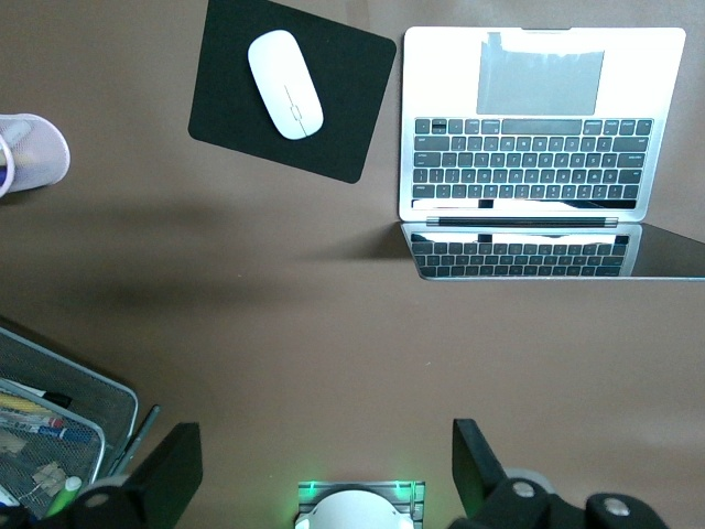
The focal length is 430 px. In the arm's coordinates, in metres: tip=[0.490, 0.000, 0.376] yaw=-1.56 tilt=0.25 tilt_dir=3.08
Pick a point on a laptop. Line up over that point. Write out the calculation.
Laptop: pixel (532, 127)
Going straight down, the gripper lands at: (352, 217)
Offset right in the image ≈ 0.208 m
Offset up in the image ≈ 0.102 m
Image right, in the arm's axes = (cos(yaw), sin(yaw)) = (cos(-1.56), sin(-1.56)) = (0.011, -1.000)
Image up, in the arm's axes = (-sin(yaw), cos(yaw)) = (1.000, 0.011)
Move = offset right × image right + offset up × image up = 0.208 × (0.011, -1.000) + 0.102 × (1.000, 0.011) = (0.104, -0.207) m
Target = tip + move = (0.490, 0.000) + (0.104, -0.207) = (0.594, -0.207) m
Distance to move = √(0.104² + (-0.207)²) = 0.232 m
Lined up before the move (within 0.02 m)? 0.232 ≥ 0.02, so no
